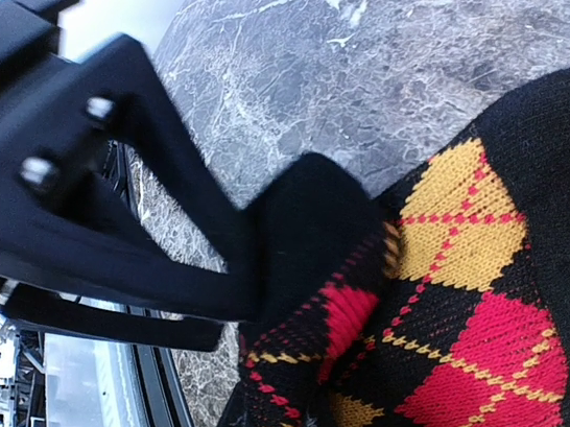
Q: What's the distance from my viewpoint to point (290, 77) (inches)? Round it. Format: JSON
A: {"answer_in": 7}
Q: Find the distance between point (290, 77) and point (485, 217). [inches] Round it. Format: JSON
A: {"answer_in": 5}
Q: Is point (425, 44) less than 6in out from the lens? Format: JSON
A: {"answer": true}
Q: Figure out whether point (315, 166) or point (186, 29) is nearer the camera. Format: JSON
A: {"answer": "point (315, 166)"}
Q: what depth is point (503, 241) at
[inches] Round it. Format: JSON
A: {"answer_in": 3}
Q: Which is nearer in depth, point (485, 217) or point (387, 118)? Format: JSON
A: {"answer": "point (485, 217)"}
